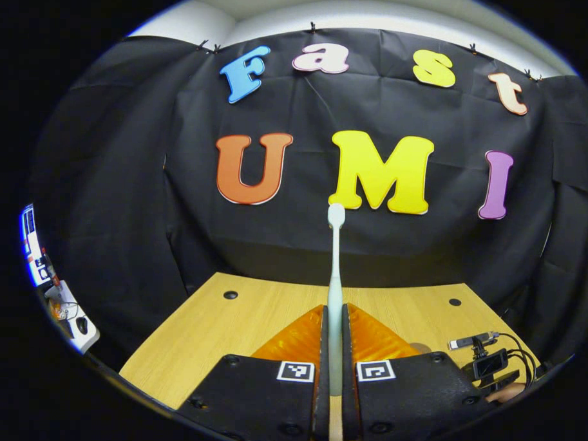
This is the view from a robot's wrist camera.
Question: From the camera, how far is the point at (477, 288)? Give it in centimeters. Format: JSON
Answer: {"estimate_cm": 58.1}

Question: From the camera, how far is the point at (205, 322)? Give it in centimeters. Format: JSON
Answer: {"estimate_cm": 49.8}

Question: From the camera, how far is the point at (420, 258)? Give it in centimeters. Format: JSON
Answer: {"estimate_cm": 63.4}

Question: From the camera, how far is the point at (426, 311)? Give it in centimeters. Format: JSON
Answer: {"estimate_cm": 50.9}

